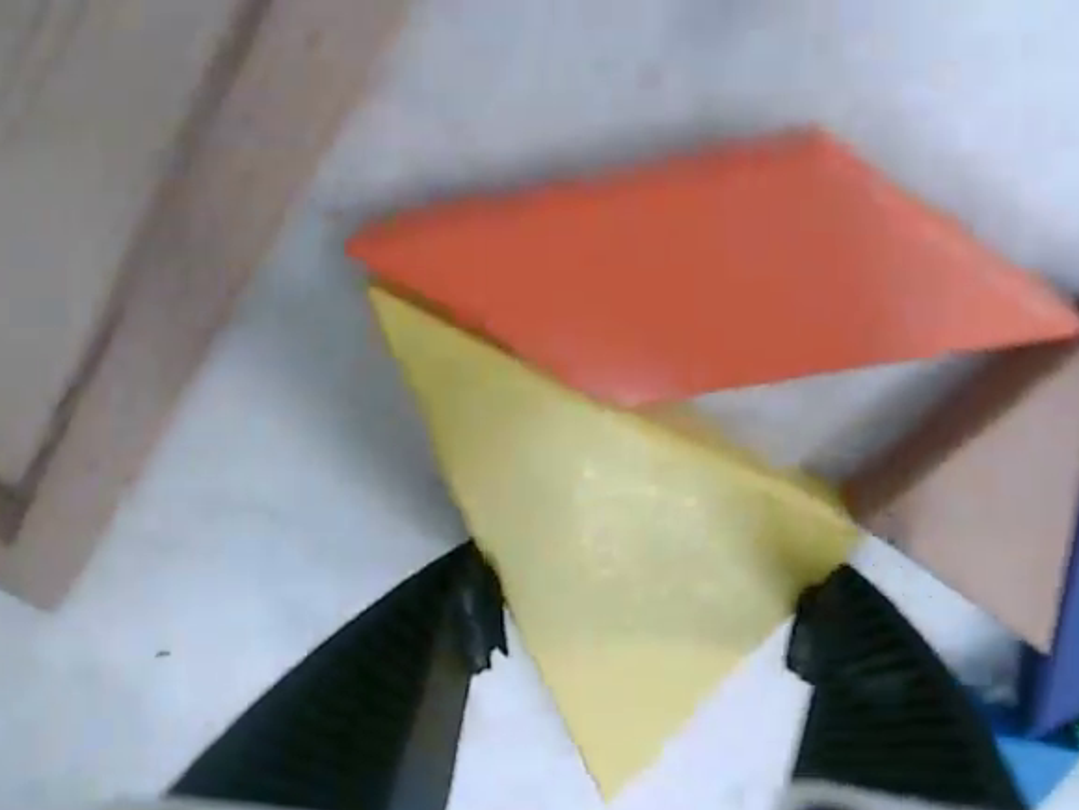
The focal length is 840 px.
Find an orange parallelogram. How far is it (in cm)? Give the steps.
Position in the image: (732, 261)
Edges: (693, 154), (729, 388)
Span in the image = sqrt((729 - 693)^2 + (388 - 154)^2) = 237 px
True span: about 2.7 cm
Depth = focal length * true span / span in the image = 840 * 2.7 / 237 = 9.6 cm
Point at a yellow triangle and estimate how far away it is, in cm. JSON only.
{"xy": [620, 531], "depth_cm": 11.1}
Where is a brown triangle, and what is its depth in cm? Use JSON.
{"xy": [973, 492], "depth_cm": 10.2}
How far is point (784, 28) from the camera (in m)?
0.076
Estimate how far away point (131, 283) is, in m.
0.097
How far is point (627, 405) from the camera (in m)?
0.101
